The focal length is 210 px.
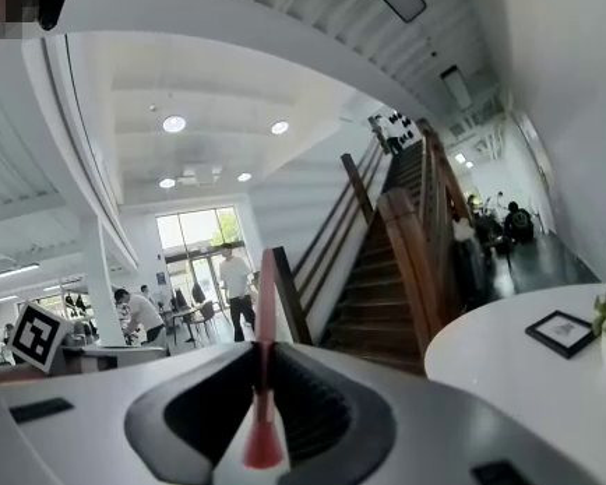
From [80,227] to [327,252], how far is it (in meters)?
3.178

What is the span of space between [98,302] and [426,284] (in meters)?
3.127

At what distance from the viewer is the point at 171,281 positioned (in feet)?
19.342

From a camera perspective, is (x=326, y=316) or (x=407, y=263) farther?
(x=326, y=316)

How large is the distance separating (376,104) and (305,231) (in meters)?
6.132

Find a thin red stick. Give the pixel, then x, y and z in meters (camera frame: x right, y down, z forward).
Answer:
(263, 362), at (-0.019, 0.063, 0.099)

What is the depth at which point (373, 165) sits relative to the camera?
4.306 meters

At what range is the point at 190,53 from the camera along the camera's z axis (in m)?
3.076

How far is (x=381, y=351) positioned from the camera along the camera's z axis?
167.5 centimetres

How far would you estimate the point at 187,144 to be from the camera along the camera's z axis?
17.546ft

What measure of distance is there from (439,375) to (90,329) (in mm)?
3826

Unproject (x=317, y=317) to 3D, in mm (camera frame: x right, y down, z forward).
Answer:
(180, 862, 2357)

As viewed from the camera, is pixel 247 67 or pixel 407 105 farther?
pixel 247 67

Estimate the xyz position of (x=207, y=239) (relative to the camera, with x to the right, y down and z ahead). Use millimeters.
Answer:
(-3337, -92, 6865)

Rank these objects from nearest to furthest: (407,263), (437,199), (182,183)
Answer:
(407,263) < (437,199) < (182,183)

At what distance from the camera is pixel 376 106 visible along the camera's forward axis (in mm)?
6322

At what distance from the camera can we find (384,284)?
2.182m

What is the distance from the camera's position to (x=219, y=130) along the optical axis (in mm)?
5504
